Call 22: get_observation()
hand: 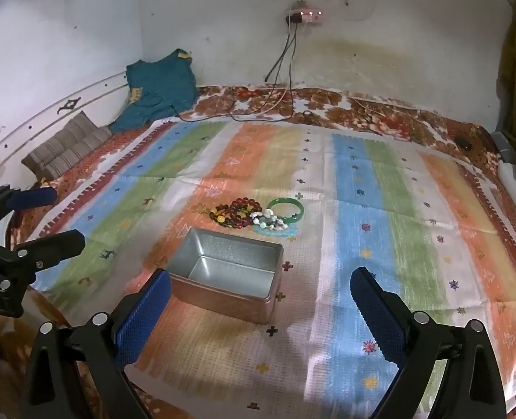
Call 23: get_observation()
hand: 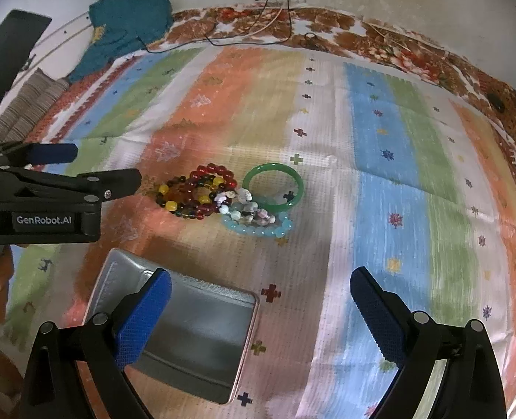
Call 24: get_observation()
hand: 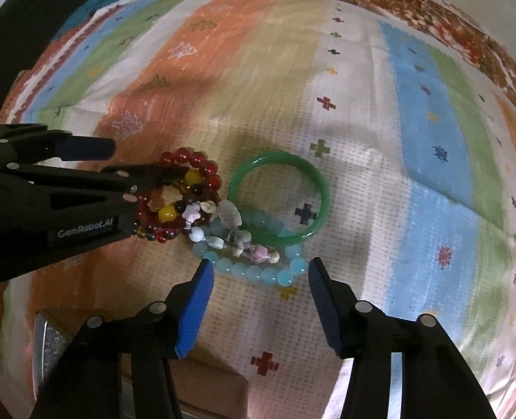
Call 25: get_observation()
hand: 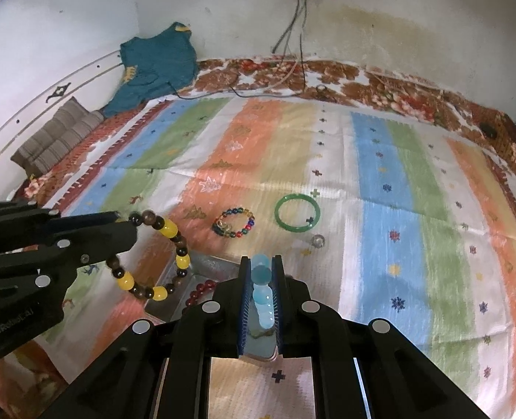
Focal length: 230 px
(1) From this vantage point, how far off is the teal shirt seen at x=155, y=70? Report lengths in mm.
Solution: 787 mm.
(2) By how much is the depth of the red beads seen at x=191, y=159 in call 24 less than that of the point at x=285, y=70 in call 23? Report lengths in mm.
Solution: 251 mm.
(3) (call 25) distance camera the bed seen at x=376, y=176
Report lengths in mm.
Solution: 407 mm.
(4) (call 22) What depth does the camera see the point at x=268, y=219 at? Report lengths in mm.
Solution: 426 mm.
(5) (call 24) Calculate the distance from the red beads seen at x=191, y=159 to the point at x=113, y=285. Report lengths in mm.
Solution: 122 mm.
